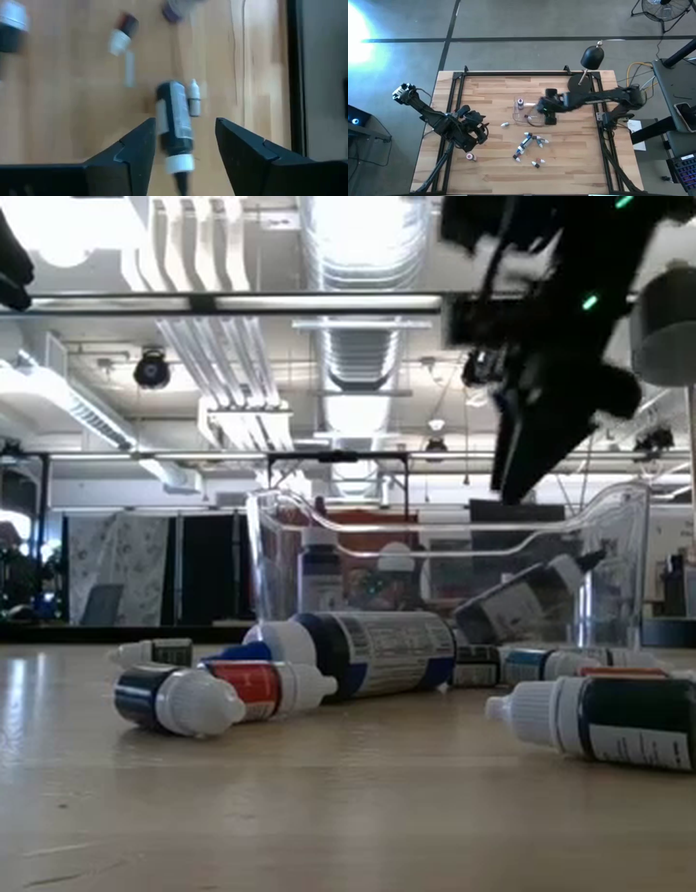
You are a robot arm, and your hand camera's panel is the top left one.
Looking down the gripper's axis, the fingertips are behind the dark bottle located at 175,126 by 6 cm.
